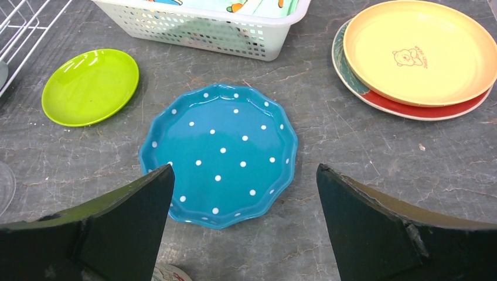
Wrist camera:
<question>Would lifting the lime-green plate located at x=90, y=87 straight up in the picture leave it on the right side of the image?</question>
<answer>No.</answer>
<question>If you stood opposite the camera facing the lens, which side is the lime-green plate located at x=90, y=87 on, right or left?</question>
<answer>Right.</answer>
